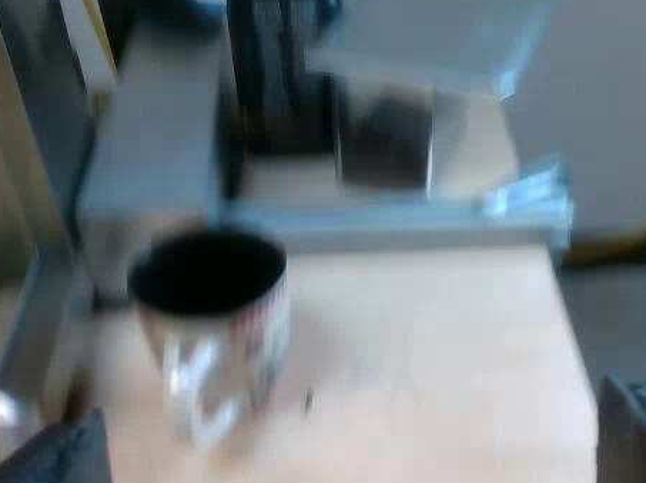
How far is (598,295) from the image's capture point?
1.70 metres

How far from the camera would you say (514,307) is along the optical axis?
0.56 metres

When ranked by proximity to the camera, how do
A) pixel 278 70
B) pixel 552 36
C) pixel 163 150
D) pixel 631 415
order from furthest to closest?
pixel 552 36, pixel 278 70, pixel 163 150, pixel 631 415

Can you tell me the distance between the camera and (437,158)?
2.197 ft

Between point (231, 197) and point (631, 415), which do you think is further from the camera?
point (231, 197)

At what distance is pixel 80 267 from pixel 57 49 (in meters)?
0.13

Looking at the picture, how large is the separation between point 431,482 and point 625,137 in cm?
114.5

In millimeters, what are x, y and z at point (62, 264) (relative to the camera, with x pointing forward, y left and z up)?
(520, 154, -14)

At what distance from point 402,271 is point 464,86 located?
0.13m

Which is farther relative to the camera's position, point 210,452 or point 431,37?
point 431,37

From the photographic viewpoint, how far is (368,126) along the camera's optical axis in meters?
0.66

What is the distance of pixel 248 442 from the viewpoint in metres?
0.48

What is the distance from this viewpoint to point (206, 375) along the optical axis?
43.2 cm

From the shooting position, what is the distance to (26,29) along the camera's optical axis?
0.49 metres

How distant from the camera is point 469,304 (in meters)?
0.56

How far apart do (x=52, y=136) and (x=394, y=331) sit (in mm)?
235

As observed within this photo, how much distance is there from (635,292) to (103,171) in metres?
1.37

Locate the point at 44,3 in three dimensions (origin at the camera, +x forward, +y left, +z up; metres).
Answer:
(0.528, 0.163, 0.140)

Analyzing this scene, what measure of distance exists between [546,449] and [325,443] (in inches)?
4.73

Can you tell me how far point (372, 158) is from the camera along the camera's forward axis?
25.88 inches

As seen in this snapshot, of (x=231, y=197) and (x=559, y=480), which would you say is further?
(x=231, y=197)

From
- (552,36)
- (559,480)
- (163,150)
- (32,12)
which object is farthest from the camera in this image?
(552,36)

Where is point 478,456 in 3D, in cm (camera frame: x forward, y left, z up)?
(46.5, -8.4, -11.7)
